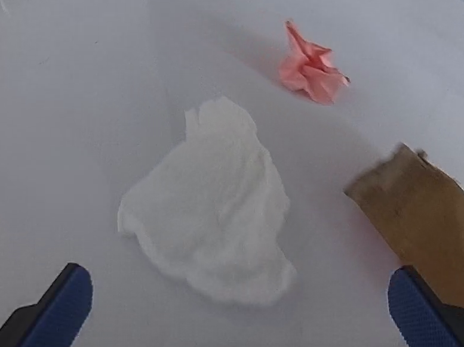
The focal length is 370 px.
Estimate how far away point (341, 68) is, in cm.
26.4
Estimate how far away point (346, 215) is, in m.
0.205
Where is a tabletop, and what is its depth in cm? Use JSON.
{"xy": [67, 82], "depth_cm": 24.4}
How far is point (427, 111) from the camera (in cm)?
25.0
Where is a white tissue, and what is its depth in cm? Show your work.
Pixel: (211, 201)
Edge pixels: (161, 160), (284, 252)
Apparent size = √((284 - 161)² + (252 - 160)²) = 154 px
Actual size ≈ 8.3 cm
Depth = focal length · actual size / apparent size = 370 · 8.3 / 154 = 19.9 cm
